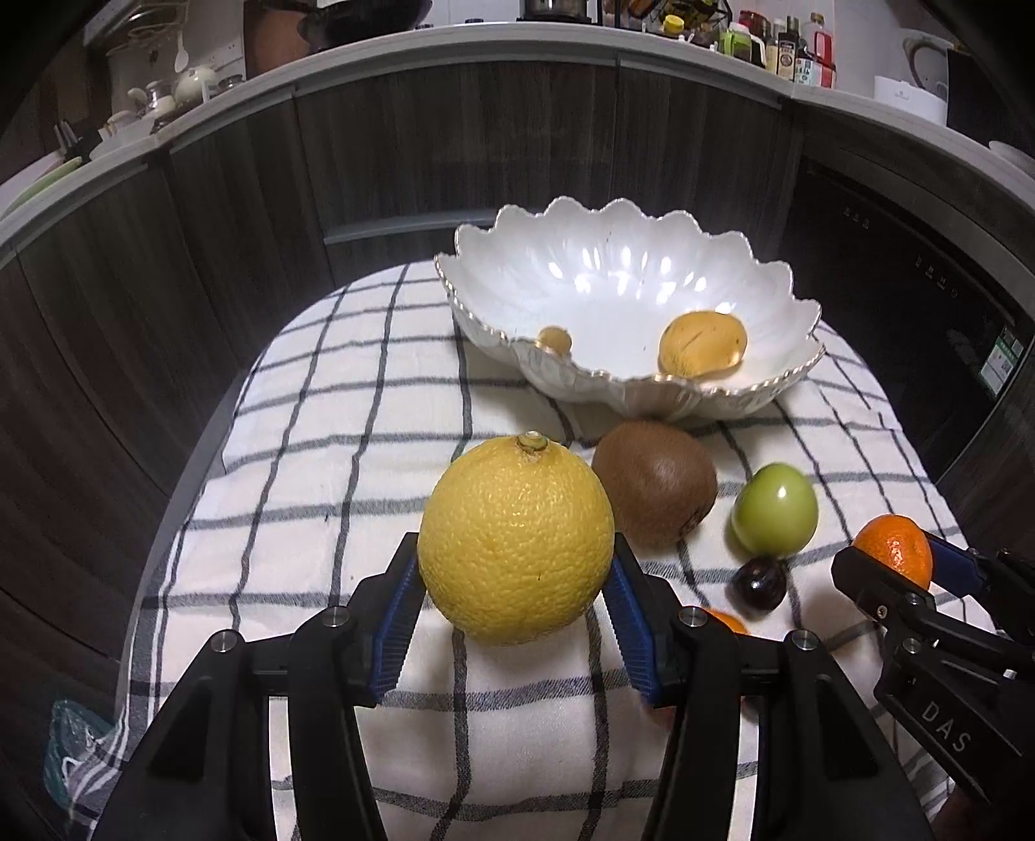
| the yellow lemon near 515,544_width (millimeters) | 50 |
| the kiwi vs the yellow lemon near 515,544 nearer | yellow lemon |
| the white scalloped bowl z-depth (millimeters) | 355 |
